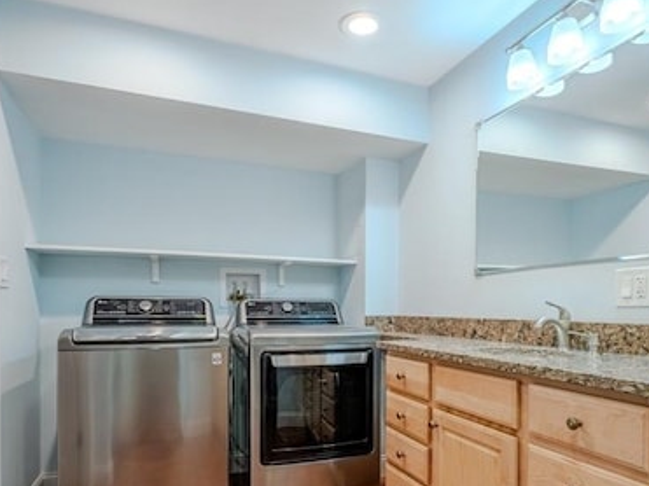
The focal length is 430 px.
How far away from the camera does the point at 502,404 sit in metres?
1.26

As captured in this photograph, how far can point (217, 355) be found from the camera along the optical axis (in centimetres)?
196

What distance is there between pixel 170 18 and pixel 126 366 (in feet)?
5.05

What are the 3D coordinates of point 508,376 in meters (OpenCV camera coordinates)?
(0.55, 0.41, 1.25)

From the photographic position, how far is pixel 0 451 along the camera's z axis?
1704 mm

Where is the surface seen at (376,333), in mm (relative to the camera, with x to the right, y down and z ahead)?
(284, 486, 2251)

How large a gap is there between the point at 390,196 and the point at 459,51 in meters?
0.93

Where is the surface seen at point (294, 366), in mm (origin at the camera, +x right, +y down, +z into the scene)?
(-139, 608, 2066)

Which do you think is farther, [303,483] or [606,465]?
[303,483]

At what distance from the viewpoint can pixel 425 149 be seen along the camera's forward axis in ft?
8.64

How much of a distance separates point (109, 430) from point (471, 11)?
238 cm

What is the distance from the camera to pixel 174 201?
9.12 feet

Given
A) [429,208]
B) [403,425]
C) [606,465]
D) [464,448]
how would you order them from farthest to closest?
[429,208]
[403,425]
[464,448]
[606,465]

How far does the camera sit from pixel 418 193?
268cm

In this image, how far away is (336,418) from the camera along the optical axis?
2.15 metres

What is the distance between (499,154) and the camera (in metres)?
2.09

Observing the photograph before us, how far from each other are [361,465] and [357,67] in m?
2.11

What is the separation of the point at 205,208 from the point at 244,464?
1.55 metres

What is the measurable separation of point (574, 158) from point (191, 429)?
1988 mm

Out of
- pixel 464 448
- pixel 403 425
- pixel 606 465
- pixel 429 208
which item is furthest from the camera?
pixel 429 208

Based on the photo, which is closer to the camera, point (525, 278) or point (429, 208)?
point (525, 278)

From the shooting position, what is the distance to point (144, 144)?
8.74ft
